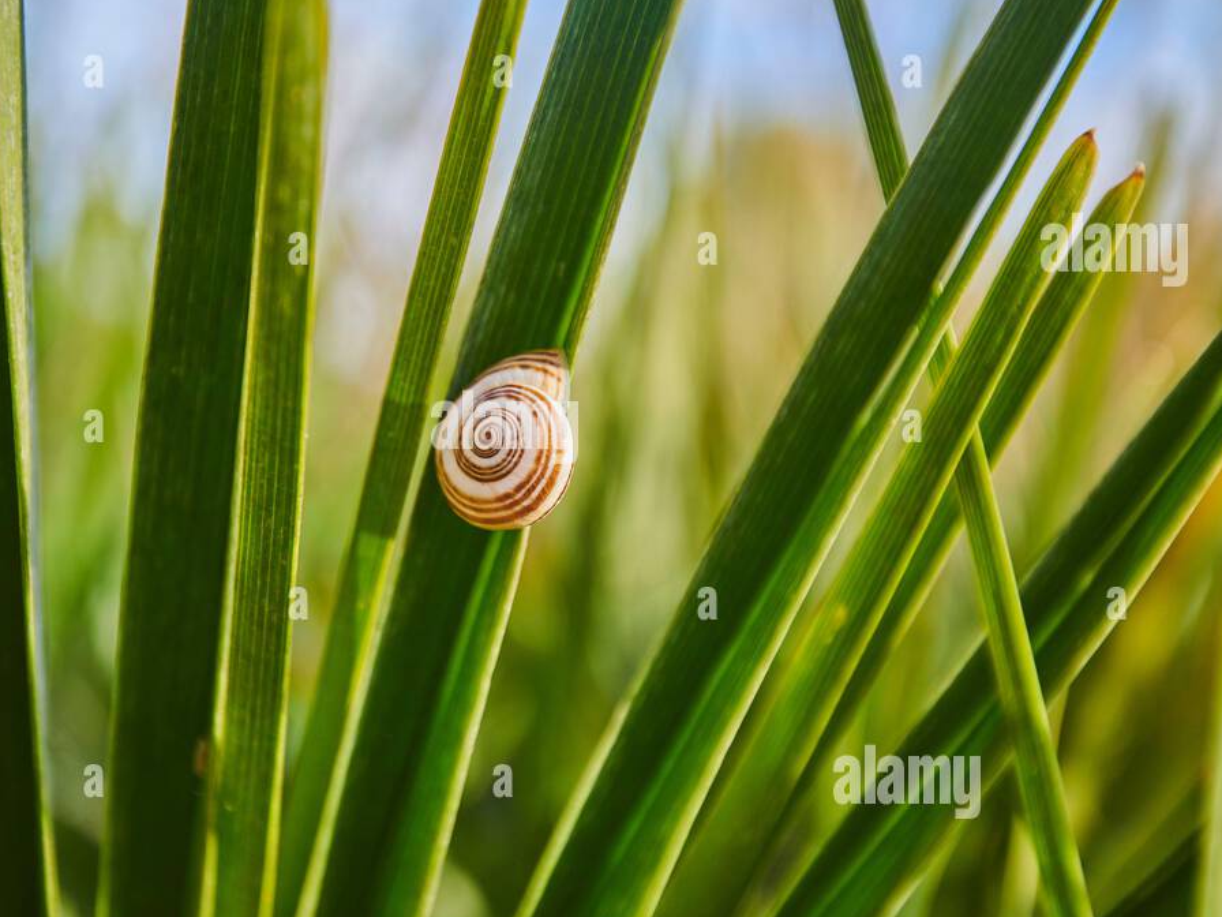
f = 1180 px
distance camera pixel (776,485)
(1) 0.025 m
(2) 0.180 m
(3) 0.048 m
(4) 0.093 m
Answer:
(4) 0.093 m
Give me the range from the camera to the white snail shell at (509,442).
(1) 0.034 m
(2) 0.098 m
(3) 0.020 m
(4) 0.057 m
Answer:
(2) 0.098 m
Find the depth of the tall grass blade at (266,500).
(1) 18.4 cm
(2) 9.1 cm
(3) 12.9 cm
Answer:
(2) 9.1 cm
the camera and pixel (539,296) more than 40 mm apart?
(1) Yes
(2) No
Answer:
(1) Yes
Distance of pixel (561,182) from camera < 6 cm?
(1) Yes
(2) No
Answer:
(2) No
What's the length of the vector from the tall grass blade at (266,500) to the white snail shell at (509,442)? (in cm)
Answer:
2.1 cm.
